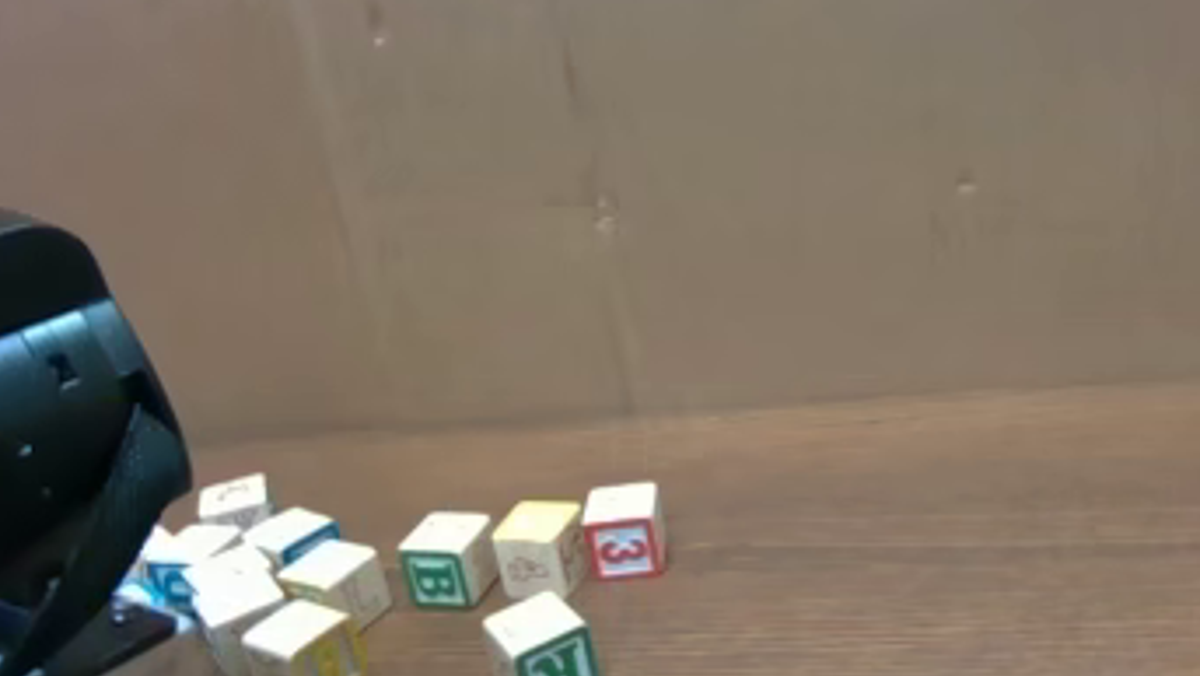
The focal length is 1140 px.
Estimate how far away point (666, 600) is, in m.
0.470
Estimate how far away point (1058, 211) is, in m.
0.567
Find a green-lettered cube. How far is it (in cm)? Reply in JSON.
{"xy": [537, 632], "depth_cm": 40.8}
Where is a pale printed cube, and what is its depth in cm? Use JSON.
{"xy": [446, 548], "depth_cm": 47.7}
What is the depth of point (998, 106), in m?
0.551
